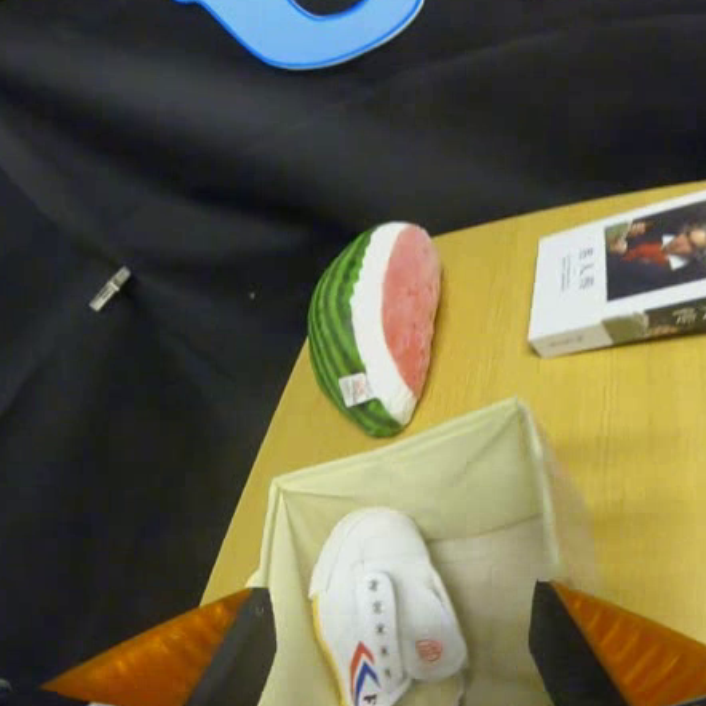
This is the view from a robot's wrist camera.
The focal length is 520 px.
Query: Sweeping your eyes right to left across the picture, which one do you see second, the toy watermelon slice at (x=374, y=328) or the white book at (x=654, y=269)?
Result: the toy watermelon slice
Query: From the camera's view, can you rule out the white book at (x=654, y=269) being to the right of the toy watermelon slice at (x=374, y=328)?
Result: no
